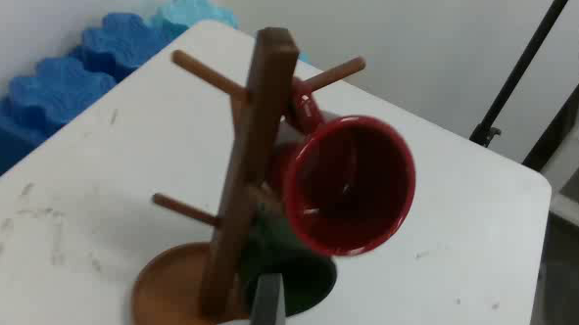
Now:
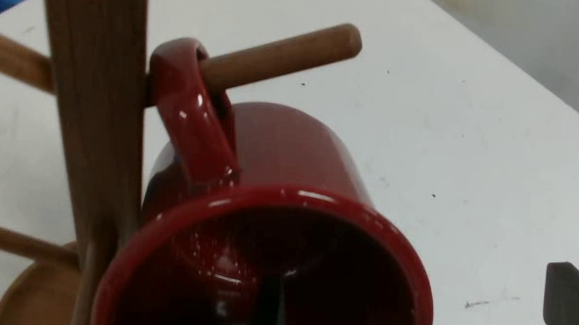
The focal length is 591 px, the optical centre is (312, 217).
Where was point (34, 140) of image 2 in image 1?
[117, 199]
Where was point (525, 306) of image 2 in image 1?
[452, 251]
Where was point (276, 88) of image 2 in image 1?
hidden
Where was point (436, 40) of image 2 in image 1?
[351, 103]
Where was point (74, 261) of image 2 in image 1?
[217, 220]
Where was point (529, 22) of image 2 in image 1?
[404, 90]
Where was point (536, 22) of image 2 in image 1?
[408, 89]
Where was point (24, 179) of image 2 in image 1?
[119, 222]
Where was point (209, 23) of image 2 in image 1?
[203, 113]
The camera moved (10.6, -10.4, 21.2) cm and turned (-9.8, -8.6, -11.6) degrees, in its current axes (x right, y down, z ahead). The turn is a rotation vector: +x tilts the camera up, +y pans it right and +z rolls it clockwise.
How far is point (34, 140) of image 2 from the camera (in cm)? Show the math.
In image 1: (117, 199)
Lens distortion: small
Corrected for the turn = (117, 199) rotated by (9.8, 8.6, 11.6) degrees = (225, 69)
Parallax in x = 225 - 34 = 191 px
Pixels from centre = 225 - 312 = -87 px
Depth = (focal length · move right - pixels from centre · move ahead) / parallax = (591 · 10.6 - (-87) · 21.2) / 191 = (6264.6 - (-1844.4)) / 191 = 8109 / 191 = 42.5 cm
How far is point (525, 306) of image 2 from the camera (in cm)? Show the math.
In image 1: (452, 251)
Lens distortion: small
Corrected for the turn = (452, 251) rotated by (9.8, 8.6, 11.6) degrees = (550, 188)
Parallax in y = 188 - 306 = -118 px
Pixels from centre = 188 - 217 = -29 px
Depth = (focal length · move down - pixels from centre · move ahead) / parallax = (591 · (-10.4) - (-29) · 21.2) / (-118) = (-6146.4 - (-614.8)) / (-118) = -5531.6 / (-118) = 46.9 cm
